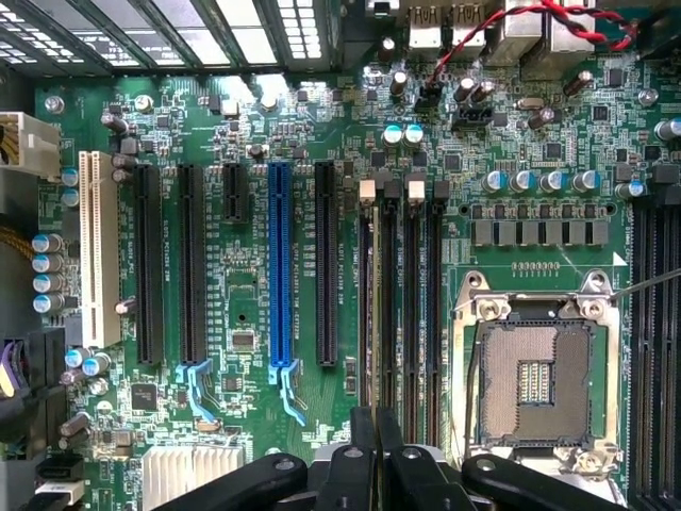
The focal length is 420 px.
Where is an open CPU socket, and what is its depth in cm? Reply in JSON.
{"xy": [532, 384], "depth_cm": 19.2}
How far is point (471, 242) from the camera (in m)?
0.192
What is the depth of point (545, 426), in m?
0.192
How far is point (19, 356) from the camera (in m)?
0.169
